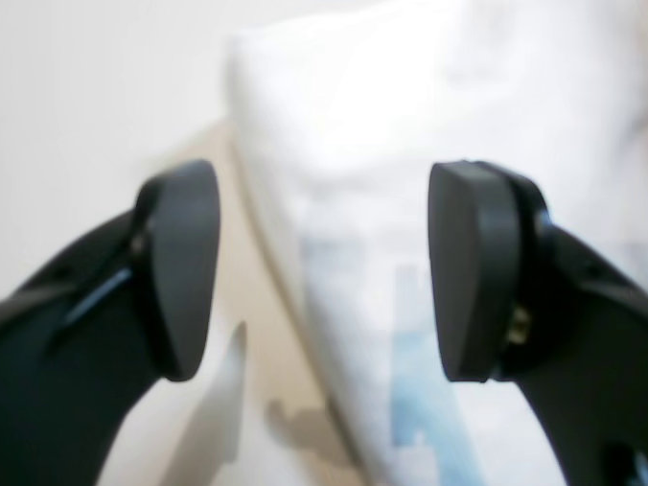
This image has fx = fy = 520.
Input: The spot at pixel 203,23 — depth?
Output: 0.218 metres.
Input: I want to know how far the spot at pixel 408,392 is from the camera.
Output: 0.191 metres.
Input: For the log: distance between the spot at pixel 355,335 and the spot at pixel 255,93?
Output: 0.103 metres.
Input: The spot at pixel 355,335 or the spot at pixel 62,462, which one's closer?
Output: The spot at pixel 62,462.
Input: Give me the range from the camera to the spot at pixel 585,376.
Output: 0.077 metres.
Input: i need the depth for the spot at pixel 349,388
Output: 0.192 metres.
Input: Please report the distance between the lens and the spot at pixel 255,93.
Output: 0.207 metres.
